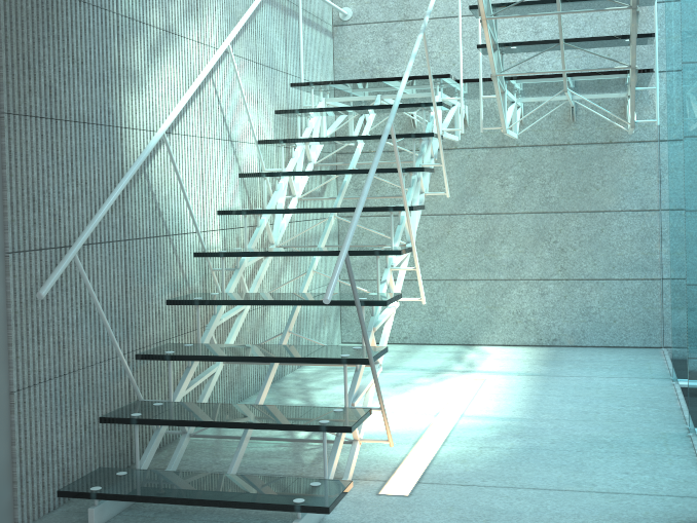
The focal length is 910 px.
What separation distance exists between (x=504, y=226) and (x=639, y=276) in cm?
85

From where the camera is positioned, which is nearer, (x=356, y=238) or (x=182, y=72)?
(x=182, y=72)

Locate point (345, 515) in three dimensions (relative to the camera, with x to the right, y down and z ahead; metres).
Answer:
(-0.01, 0.75, 2.75)

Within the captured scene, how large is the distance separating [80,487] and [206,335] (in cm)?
83

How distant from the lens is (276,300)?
3.25 metres

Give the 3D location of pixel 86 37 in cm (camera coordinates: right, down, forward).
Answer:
(-87, -75, 304)

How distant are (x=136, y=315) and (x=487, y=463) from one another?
4.48 feet

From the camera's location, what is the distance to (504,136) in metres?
5.46

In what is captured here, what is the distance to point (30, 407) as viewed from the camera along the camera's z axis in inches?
109

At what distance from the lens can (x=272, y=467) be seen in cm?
326

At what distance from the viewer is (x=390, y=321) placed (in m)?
3.55

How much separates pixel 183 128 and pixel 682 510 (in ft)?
7.64

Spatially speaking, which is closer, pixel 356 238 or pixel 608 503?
pixel 608 503

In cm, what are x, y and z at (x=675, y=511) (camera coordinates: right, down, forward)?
(96, 73, 267)

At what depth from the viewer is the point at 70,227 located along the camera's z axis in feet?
9.72

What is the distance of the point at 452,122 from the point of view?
5.54m

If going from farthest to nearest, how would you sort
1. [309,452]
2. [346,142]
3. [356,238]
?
[356,238]
[346,142]
[309,452]

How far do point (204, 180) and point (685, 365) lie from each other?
6.96ft

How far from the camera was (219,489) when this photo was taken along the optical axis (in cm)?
268

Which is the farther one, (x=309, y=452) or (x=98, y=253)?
(x=309, y=452)

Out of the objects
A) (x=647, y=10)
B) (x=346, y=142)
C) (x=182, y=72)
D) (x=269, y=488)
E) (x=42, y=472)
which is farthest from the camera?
(x=647, y=10)

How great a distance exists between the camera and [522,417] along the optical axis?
382 cm

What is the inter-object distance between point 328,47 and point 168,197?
2.36 m
